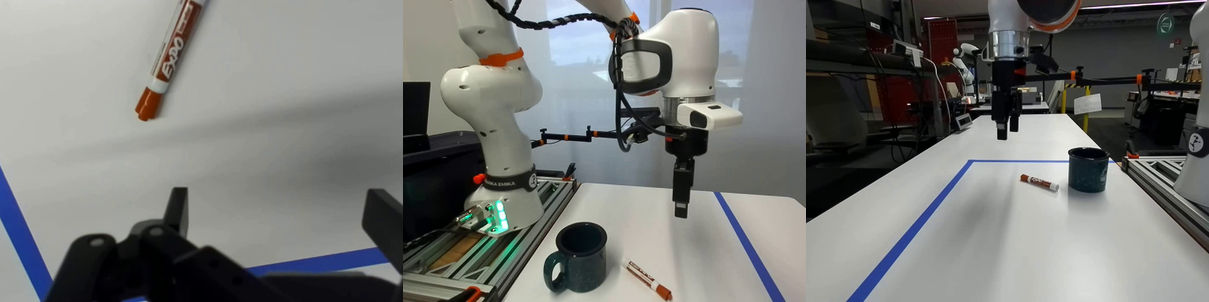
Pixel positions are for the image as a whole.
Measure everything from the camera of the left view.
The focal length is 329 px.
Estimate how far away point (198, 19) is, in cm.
26.4
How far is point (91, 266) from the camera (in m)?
0.096
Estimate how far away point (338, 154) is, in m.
0.311
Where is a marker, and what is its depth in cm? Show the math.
Position in the image: (168, 60)
Endpoints: (157, 53), (179, 62)
Span in pixels = √((179 − 157)² + (62 − 53)²) = 24 px
Actual span ≈ 1.9 cm
Distance from the camera = focal length × actual span ÷ span in pixels = 329 × 1.9 ÷ 24 = 26.0 cm
